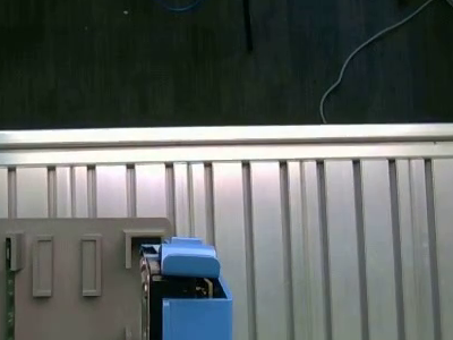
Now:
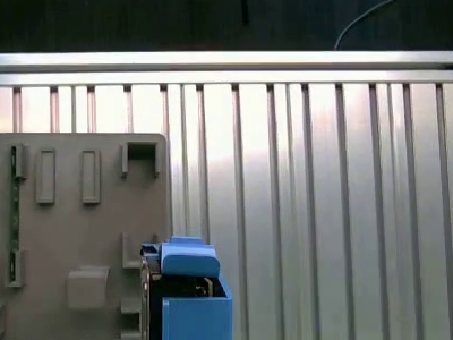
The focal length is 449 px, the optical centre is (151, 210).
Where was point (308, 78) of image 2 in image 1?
[324, 154]
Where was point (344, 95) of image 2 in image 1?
[362, 172]
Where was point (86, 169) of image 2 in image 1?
[86, 259]
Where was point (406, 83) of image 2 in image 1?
[427, 158]
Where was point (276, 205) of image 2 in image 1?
[289, 292]
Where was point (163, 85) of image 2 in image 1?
[169, 164]
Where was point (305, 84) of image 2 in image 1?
[320, 161]
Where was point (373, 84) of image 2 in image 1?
[392, 160]
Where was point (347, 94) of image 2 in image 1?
[365, 171]
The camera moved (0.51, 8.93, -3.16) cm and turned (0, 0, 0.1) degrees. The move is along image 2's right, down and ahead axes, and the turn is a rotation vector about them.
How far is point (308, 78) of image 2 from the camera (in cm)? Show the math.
Same point in image 1: (324, 154)
Lens distortion: small
Without the rotation = (324, 154) rotated by (0, 0, -0.1) degrees = (324, 154)
Disparity in y = 154 - 78 = 76 px
Pixels from centre = 154 - 210 = -56 px
Depth = (focal length × move down - pixels from centre × move ahead) / disparity = (449 × 8.93 - (-56) × (-3.16)) / 76 = (4009.57 - 176.96) / 76 = 3832.61 / 76 = 50.4 cm
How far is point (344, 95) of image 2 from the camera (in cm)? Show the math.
Same point in image 1: (362, 172)
Lens distortion: small
Without the rotation = (362, 172) rotated by (0, 0, -0.1) degrees = (362, 172)
Disparity in y = 172 - 95 = 77 px
Pixels from centre = 172 - 210 = -38 px
Depth = (focal length × move down - pixels from centre × move ahead) / disparity = (449 × 8.93 - (-38) × (-3.16)) / 77 = (4009.57 - 120.08) / 77 = 3889.49 / 77 = 50.5 cm
